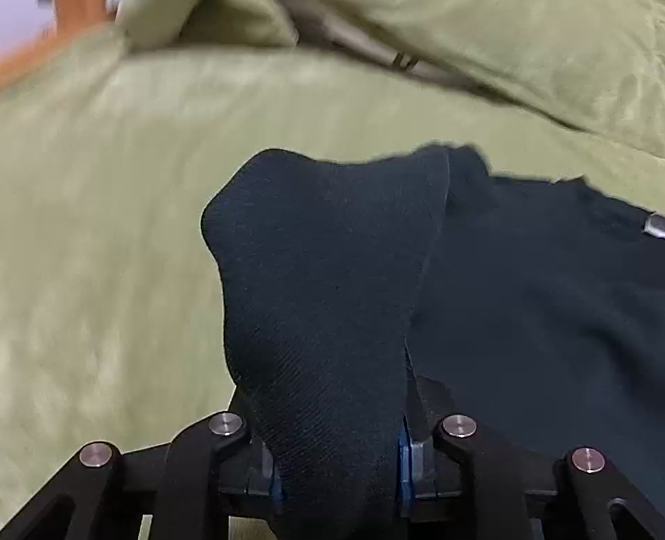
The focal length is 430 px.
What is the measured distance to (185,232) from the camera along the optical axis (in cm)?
27.6

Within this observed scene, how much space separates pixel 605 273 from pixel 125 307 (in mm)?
298

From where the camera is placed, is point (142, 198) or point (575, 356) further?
point (142, 198)

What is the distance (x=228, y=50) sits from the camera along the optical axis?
52.3cm

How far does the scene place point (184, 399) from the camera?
19.7 centimetres

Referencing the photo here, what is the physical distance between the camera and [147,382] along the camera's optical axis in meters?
0.201

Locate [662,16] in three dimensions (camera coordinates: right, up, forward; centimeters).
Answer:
(51.1, 37.8, 42.1)

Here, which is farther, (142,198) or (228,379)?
(142,198)

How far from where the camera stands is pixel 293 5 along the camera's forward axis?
493mm

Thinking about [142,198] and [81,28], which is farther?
[81,28]

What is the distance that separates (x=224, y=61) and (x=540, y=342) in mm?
489

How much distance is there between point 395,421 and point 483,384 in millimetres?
114

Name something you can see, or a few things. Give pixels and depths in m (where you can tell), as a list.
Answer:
- green bed (57, 194): 0.302 m
- dark sock (327, 318)

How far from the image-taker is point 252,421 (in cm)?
8.8

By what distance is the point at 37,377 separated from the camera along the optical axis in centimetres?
19.2

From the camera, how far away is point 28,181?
0.314 meters

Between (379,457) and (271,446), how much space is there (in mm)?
22

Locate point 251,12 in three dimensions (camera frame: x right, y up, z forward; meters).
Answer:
(-0.110, 0.338, 0.483)
